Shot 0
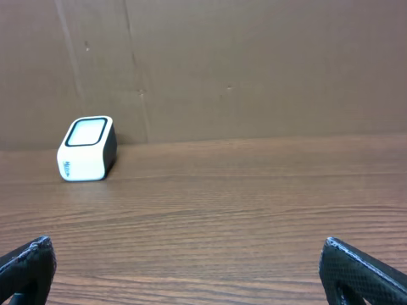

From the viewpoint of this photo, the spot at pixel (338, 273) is 8.7 cm away.
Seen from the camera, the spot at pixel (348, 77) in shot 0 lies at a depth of 57.6 cm.
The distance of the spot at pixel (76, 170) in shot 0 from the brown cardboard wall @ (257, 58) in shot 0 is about 42.2 cm.
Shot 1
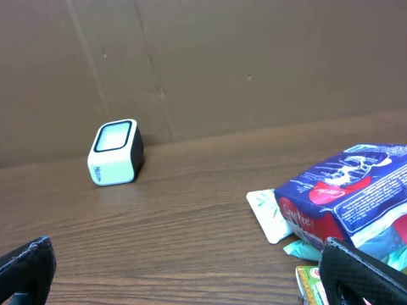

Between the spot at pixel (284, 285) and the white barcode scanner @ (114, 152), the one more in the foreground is the spot at pixel (284, 285).
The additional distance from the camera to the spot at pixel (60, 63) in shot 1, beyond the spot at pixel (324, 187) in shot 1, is 35.9 cm.
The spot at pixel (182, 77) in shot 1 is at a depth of 59.4 cm.
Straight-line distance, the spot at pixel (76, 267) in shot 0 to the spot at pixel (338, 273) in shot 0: 32.6 cm.
